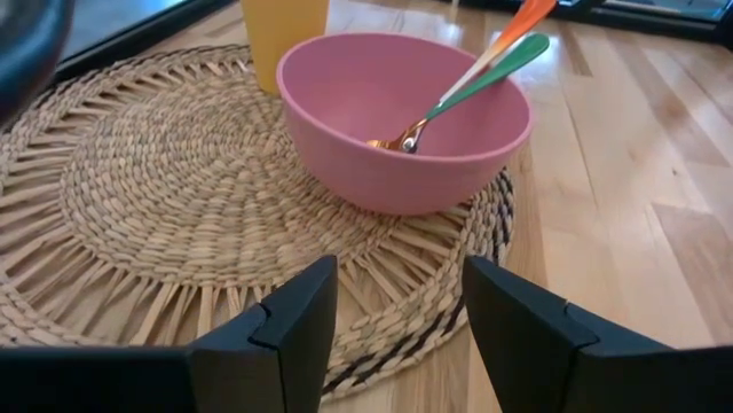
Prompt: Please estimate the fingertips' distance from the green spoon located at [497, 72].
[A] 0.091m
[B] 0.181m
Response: B

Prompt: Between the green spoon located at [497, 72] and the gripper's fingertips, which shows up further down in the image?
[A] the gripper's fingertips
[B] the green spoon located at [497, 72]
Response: A

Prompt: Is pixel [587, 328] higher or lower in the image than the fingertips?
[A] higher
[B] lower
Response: B

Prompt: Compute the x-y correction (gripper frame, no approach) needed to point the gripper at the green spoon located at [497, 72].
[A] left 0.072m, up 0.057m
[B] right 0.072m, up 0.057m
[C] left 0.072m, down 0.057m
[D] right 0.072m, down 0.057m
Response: B

